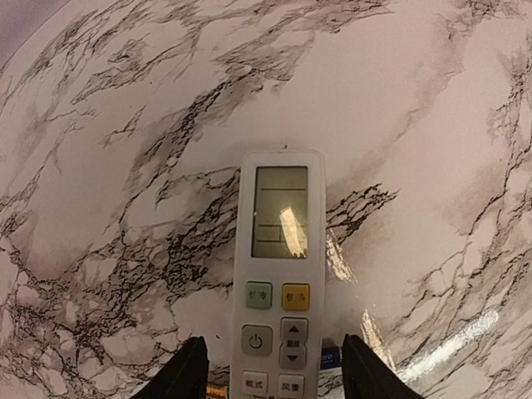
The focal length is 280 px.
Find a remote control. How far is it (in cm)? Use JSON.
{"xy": [278, 274], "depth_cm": 10.4}
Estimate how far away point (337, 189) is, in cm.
13.0
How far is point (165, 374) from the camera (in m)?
0.066
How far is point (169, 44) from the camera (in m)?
0.156
